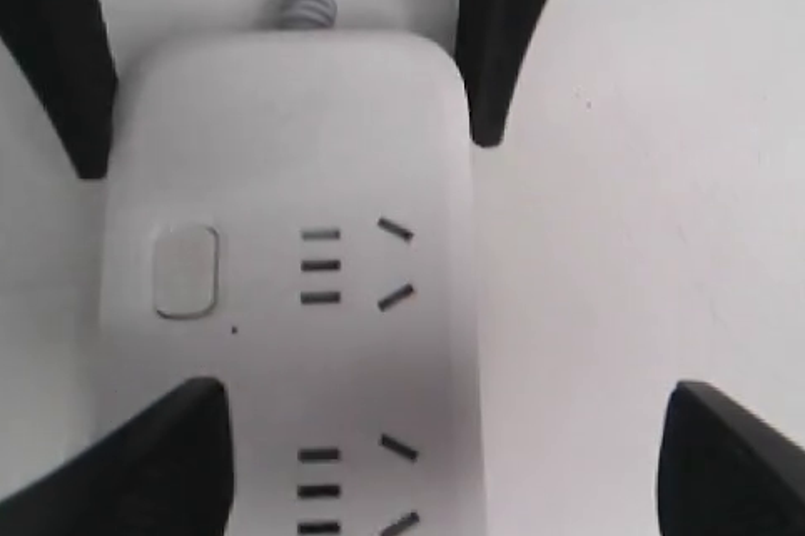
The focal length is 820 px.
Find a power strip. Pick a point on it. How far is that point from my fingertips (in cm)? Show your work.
Where the fingertips would meet: at (446, 483), depth ≈ 12.0 cm
Power strip: at (288, 242), depth ≈ 15.7 cm
Forward = object depth − fingertip depth = 15.7 − 12.0 = 3.7 cm
Right of the fingertips ≈ -3.0 cm
Down from the fingertips ≈ -3.6 cm
Distance = √(forward² + right² + down²) = √(3.7² + (-3.0)² + (-3.6)²) = 6.0 cm
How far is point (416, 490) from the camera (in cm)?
14.9
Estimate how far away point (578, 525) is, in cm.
17.4
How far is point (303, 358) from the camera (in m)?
0.153
